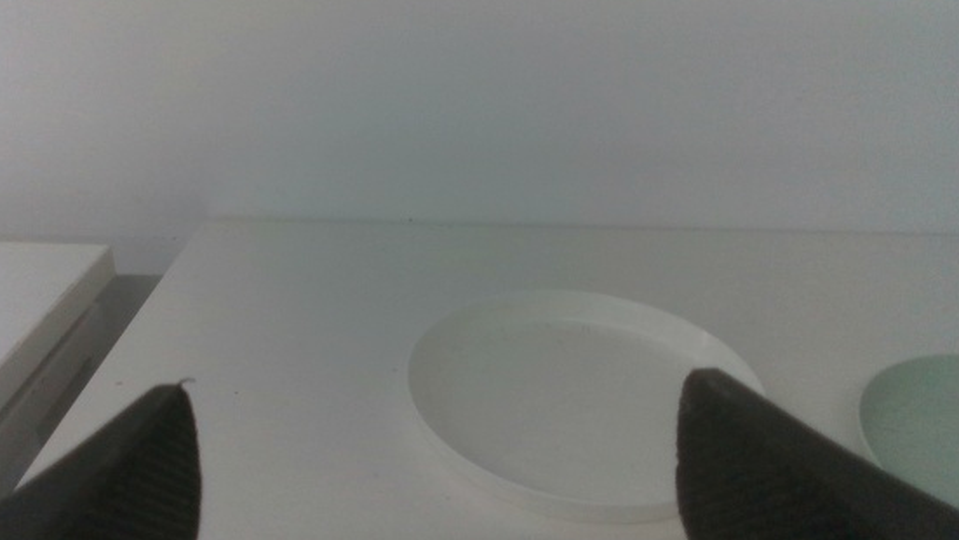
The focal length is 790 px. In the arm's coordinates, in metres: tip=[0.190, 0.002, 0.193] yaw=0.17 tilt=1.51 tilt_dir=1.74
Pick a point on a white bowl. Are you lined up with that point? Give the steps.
White bowl: at (580, 410)
Where the gripper would land if lowered vertically: below the picture
Error right in the picture ~ 0.088 m
Error up in the picture ~ 0.241 m
Picture right, in the arm's axes = (cos(yaw), sin(yaw)) = (cos(0.17), sin(0.17)) = (0.986, 0.169)
Picture up, in the arm's axes = (-sin(yaw), cos(yaw)) = (-0.169, 0.986)
Move = error right * picture right + error up * picture up = 0.088 * (0.986, 0.169) + 0.241 * (-0.169, 0.986) = (0.046, 0.252) m
New position = tip + move = (0.190, 0.002) + (0.046, 0.252) = (0.236, 0.254) m
Length of the move = sqrt(0.046**2 + 0.252**2) = 0.256 m
Lined up (within 0.02 m)? 0.256 >= 0.02, so no
